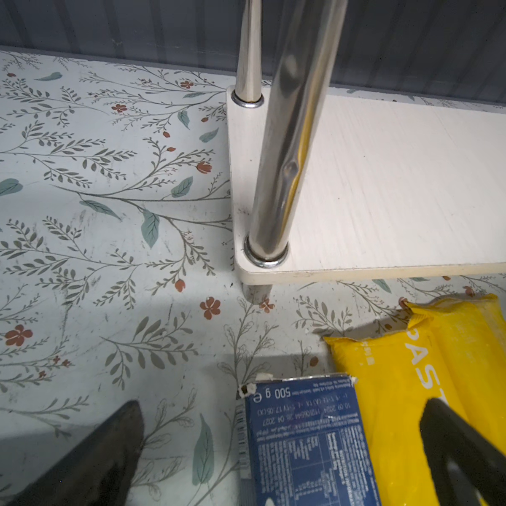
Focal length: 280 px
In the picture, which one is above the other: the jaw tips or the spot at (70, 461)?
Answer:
The jaw tips
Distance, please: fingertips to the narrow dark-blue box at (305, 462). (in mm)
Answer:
86 mm
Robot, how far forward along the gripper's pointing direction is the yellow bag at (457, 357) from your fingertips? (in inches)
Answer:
3.7 in
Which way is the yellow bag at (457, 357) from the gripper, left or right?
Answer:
Right
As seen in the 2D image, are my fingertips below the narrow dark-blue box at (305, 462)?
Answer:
No
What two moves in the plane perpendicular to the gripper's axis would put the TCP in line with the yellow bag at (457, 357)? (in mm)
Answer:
Right 133 mm, down 75 mm
